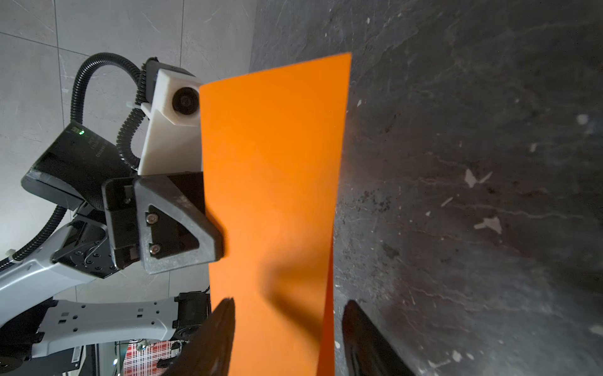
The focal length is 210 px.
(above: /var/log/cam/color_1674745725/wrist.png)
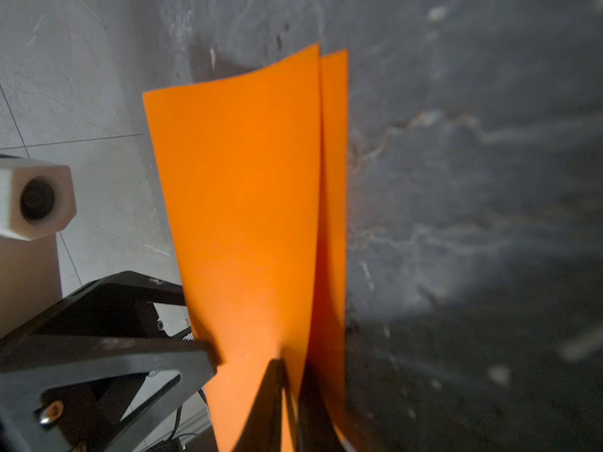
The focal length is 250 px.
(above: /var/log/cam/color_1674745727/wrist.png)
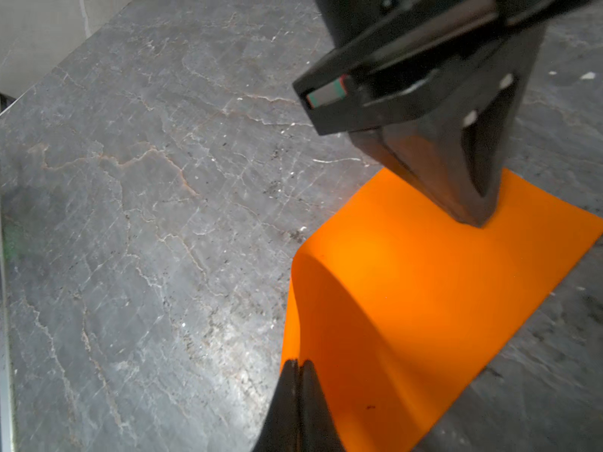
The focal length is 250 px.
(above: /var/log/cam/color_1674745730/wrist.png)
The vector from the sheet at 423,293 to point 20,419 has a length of 0.274 meters.
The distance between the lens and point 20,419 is 0.171 meters.
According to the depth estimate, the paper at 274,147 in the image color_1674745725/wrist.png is 0.076 meters from the camera.
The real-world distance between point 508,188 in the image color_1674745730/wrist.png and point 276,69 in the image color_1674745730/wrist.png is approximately 0.193 meters.
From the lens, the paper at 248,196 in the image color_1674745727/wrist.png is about 0.077 meters away.
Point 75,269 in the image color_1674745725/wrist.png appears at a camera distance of 0.224 meters.
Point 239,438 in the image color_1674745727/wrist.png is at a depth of 0.059 meters.
